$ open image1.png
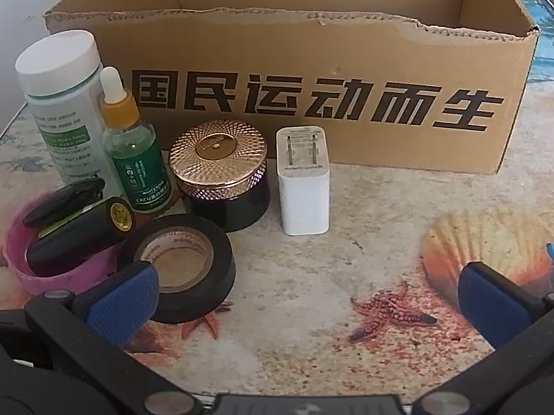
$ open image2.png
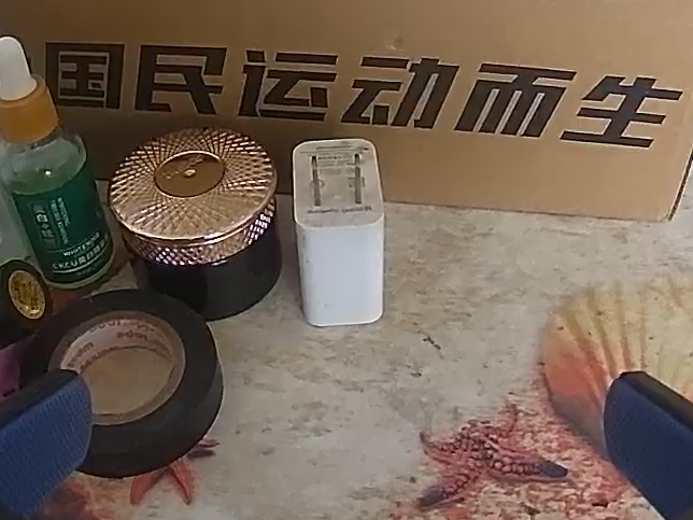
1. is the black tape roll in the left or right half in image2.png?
left
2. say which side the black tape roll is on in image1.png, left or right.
left
